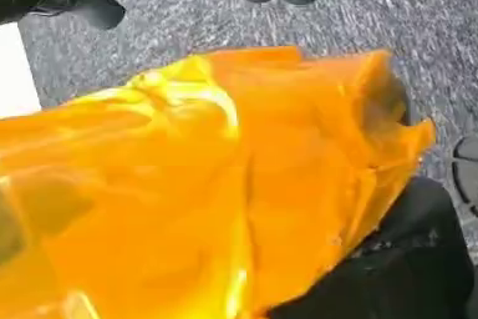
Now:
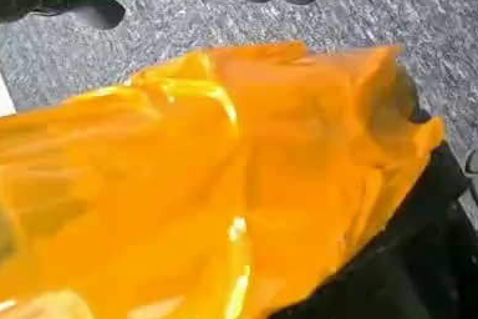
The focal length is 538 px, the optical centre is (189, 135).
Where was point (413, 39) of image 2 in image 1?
[431, 14]
